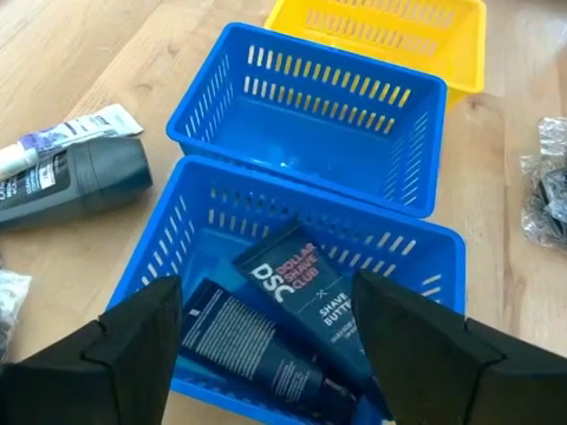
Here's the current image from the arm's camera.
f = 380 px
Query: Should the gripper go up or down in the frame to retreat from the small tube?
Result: down
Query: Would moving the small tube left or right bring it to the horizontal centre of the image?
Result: right
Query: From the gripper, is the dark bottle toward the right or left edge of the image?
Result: left
